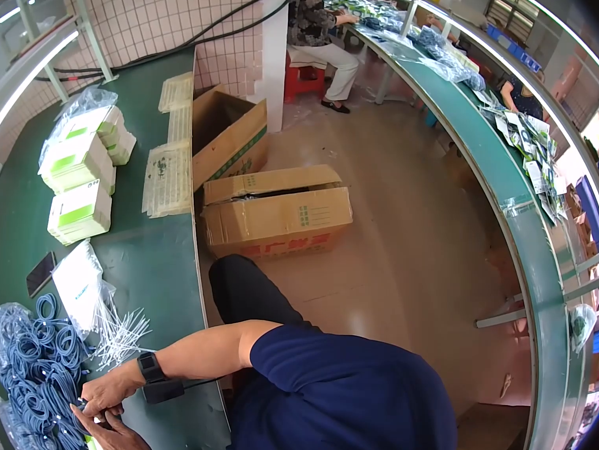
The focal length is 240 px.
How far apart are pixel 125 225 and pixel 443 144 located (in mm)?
2456

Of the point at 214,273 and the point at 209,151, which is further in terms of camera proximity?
the point at 209,151

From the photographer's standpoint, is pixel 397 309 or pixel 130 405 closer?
pixel 130 405

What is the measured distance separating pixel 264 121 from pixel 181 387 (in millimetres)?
1236

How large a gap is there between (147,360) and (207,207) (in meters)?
0.690

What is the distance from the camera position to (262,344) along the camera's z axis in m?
0.317

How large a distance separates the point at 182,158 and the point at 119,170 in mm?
203

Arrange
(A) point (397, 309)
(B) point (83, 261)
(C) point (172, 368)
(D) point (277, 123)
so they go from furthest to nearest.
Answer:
(D) point (277, 123), (A) point (397, 309), (B) point (83, 261), (C) point (172, 368)

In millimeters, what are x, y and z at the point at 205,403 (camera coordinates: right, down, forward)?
(-170, 343, 343)

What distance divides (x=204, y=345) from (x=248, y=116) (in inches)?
40.58

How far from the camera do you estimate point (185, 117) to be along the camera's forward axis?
639 mm

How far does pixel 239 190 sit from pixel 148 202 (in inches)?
19.97

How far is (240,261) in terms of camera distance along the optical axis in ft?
2.181

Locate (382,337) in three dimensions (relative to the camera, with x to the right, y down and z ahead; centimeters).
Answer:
(46.4, 60.2, 115.8)

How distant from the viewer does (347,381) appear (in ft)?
0.599

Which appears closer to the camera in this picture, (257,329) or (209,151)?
(257,329)

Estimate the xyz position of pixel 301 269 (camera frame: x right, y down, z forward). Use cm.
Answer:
(1.3, 23.9, 127.5)

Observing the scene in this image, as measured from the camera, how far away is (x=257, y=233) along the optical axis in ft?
3.095

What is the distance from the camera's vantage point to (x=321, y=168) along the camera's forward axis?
1109 millimetres

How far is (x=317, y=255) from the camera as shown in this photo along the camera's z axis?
4.325 ft

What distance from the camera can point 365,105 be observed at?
196.4 cm

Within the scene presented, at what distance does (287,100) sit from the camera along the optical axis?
6.037ft

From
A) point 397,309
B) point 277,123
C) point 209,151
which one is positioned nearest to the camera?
point 209,151
